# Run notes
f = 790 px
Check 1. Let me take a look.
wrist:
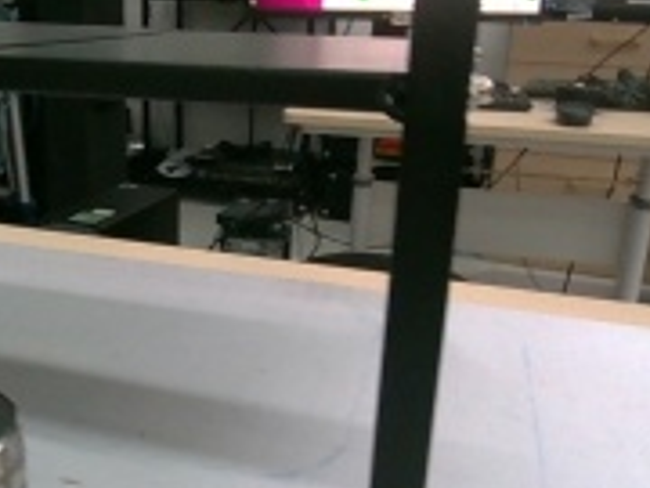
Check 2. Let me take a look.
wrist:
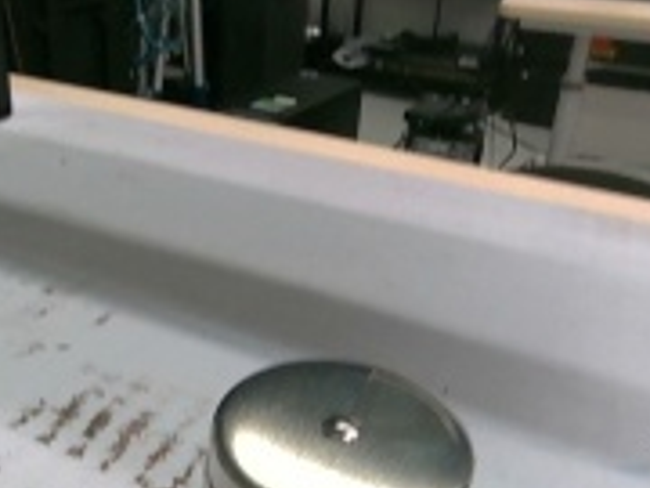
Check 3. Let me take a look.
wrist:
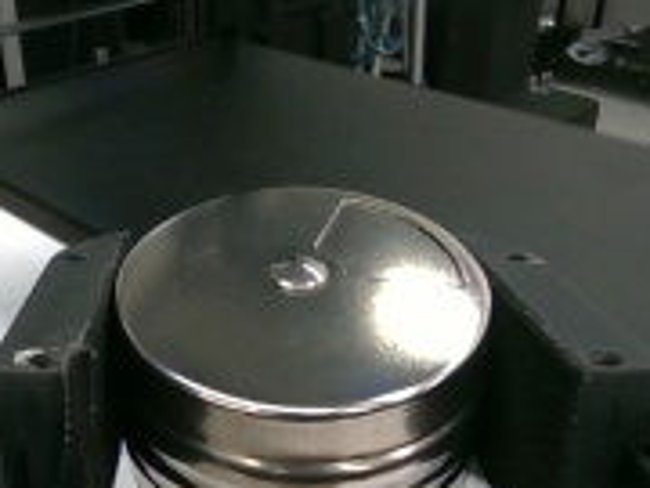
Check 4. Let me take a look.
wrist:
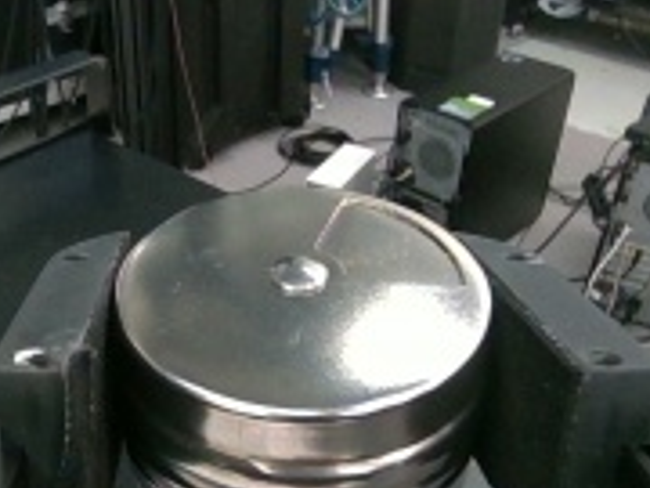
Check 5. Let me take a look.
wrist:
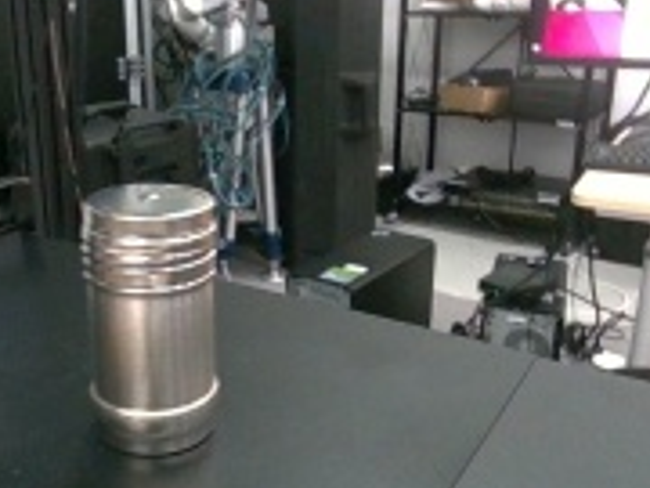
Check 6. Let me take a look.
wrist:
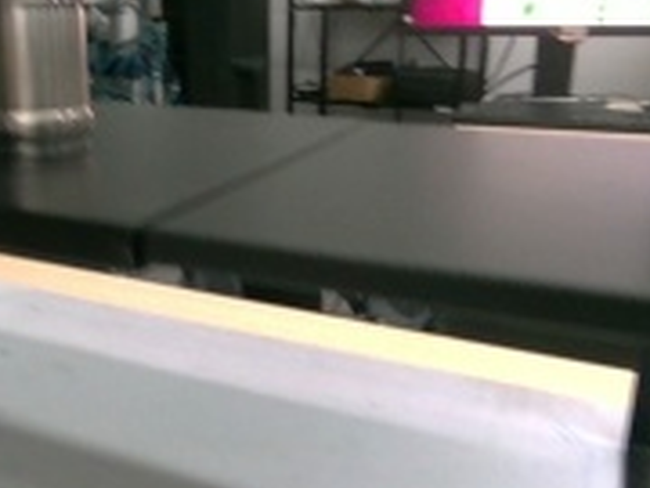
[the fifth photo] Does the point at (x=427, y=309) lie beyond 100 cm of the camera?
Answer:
Yep
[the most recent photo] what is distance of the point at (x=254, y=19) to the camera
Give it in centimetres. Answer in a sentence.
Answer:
From the lens, the point at (x=254, y=19) is about 253.5 cm away.
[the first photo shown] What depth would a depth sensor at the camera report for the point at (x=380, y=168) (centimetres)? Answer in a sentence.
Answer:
The point at (x=380, y=168) has a depth from the camera of 187.8 cm.
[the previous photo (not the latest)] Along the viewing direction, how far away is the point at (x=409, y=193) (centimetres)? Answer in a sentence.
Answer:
The z-distance from the camera to the point at (x=409, y=193) is 321.1 cm.
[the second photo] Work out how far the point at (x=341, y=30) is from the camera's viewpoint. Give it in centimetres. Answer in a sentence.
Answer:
Measured from the camera, the point at (x=341, y=30) is 345.1 cm away.
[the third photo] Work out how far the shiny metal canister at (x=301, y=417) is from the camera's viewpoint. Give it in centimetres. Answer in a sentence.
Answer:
The depth of the shiny metal canister at (x=301, y=417) is 6.4 cm.
